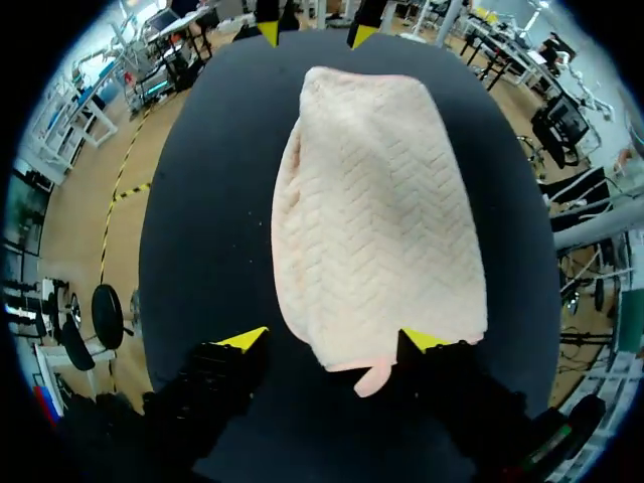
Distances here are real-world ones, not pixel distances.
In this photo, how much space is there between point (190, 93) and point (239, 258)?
35.3 centimetres

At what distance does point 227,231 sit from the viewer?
0.203 m

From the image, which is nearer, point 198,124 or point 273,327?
point 273,327

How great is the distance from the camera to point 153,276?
18.7 centimetres

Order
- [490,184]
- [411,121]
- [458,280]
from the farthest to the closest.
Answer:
1. [490,184]
2. [411,121]
3. [458,280]

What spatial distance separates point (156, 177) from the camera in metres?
0.214

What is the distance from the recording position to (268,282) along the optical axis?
0.641 feet

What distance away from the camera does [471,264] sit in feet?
0.594

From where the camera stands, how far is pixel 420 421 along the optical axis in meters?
0.170

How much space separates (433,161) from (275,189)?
0.173m

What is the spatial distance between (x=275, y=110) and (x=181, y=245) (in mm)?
211

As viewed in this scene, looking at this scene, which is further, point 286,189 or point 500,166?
point 500,166

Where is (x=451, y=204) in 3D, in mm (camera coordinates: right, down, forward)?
(125, -46, 193)

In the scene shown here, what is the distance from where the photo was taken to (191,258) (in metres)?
0.195

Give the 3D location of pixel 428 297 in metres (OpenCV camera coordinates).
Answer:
(0.088, 0.044, 0.176)

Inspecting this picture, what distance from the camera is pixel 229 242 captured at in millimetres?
201

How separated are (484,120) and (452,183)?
0.818 feet

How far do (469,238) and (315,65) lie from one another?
0.359m

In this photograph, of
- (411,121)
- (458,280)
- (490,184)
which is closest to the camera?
(458,280)

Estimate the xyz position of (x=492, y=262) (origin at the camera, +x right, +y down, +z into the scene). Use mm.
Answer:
(205, 16, 214)

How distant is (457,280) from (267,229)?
0.634ft

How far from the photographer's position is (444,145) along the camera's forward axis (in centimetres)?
20.2
